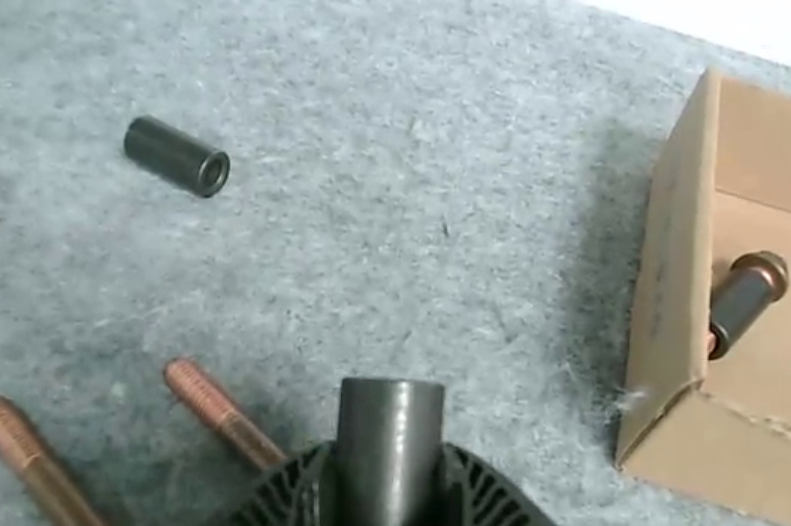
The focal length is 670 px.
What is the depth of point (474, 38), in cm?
34.3
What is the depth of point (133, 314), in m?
0.212
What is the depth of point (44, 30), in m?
0.294
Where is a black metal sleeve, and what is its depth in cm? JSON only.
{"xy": [184, 160], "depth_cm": 23.8}
